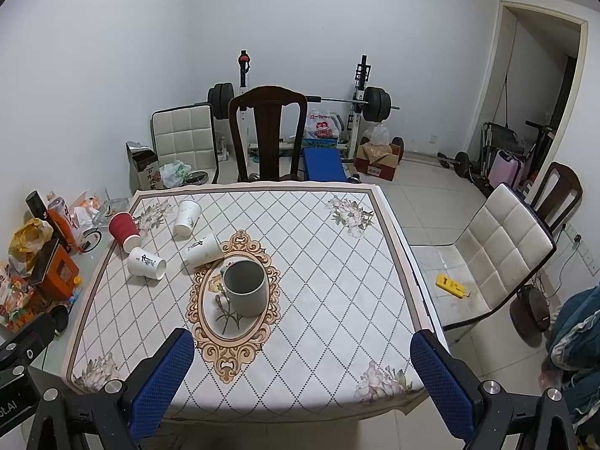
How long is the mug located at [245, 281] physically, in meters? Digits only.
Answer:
0.117
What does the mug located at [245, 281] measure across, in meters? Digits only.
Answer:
0.082
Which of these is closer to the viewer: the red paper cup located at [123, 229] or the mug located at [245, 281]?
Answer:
mug
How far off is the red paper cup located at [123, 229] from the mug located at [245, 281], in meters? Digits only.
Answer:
0.404
